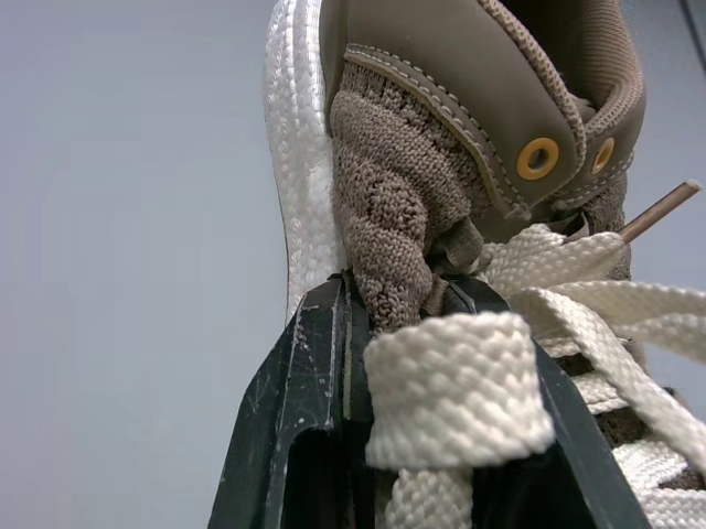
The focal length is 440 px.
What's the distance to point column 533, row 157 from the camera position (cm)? The depth is 8.1 centimeters.
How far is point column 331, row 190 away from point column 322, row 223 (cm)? I'd say 0.8 centimeters.
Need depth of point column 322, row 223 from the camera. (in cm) That's 10.3 centimeters.
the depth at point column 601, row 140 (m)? Around 0.086 meters.
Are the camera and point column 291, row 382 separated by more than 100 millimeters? no
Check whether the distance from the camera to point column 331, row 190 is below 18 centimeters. yes
